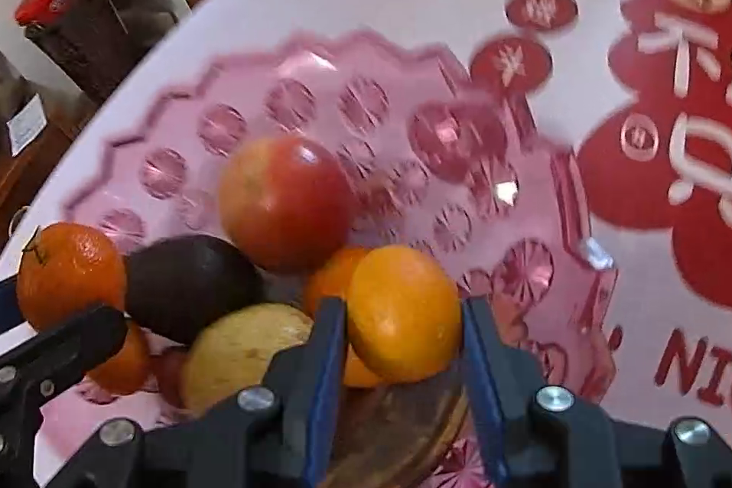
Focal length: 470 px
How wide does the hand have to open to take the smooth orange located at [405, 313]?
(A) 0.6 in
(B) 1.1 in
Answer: (B) 1.1 in
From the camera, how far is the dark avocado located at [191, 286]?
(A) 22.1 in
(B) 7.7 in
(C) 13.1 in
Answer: (B) 7.7 in
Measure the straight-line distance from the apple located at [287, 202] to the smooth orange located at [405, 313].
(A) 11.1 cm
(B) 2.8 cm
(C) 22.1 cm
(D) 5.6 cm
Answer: (A) 11.1 cm
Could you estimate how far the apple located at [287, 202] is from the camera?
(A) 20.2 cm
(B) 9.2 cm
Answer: (A) 20.2 cm
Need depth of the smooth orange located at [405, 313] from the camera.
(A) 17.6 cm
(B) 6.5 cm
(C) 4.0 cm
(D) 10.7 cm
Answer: (D) 10.7 cm
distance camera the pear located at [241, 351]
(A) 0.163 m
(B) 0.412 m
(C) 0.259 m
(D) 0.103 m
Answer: (A) 0.163 m
